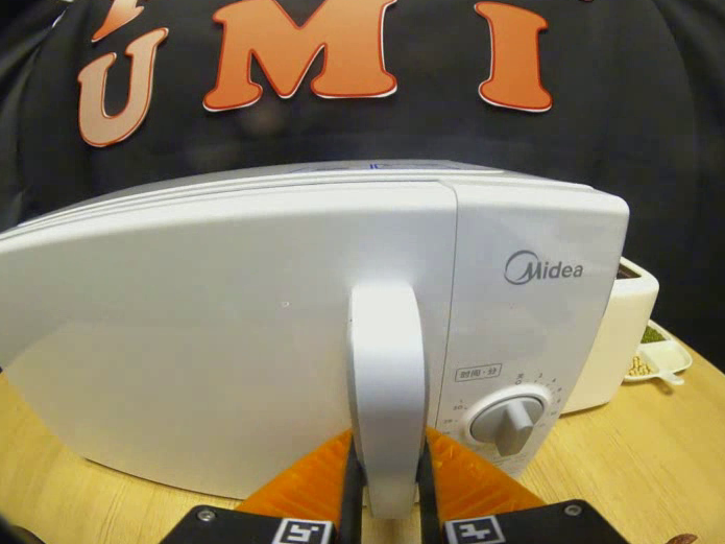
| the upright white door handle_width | 0.021 m. |
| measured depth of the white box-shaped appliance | 0.239 m. |
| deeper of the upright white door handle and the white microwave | The white microwave. |
